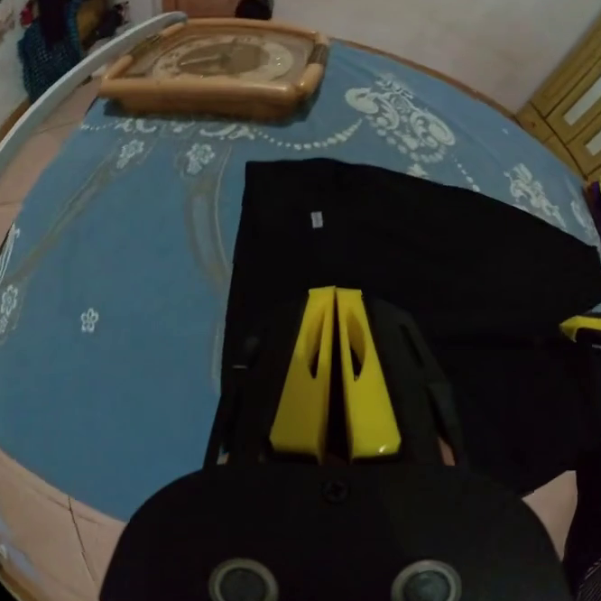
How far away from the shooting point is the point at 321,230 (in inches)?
12.24

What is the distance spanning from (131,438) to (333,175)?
414 mm

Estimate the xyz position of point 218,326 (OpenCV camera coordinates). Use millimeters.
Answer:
(-90, 28, 275)

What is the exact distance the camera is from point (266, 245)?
30.2 centimetres

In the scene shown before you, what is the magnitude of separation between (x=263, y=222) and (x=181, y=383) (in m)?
0.210

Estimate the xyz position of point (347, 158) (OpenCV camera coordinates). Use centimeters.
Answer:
(7.3, -23.8, 38.2)

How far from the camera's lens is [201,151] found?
1.138 ft

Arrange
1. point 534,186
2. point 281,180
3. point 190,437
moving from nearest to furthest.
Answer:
1. point 190,437
2. point 281,180
3. point 534,186

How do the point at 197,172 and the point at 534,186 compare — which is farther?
the point at 534,186

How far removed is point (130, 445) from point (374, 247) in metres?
0.374

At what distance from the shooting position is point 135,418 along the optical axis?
231mm

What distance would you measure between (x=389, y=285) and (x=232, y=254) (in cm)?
19.7

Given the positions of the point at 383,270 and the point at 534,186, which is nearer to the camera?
the point at 383,270

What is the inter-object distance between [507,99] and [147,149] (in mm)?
3417

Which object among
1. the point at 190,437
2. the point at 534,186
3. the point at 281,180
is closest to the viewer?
the point at 190,437

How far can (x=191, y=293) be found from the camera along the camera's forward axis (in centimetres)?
28.2

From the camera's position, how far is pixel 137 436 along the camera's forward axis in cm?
22.5

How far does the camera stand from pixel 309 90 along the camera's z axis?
344 mm

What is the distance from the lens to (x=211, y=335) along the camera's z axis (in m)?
0.270

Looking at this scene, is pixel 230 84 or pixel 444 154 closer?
pixel 230 84

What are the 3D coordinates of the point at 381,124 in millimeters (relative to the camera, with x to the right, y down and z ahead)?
(155, -365, 432)

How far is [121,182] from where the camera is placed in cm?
31.3
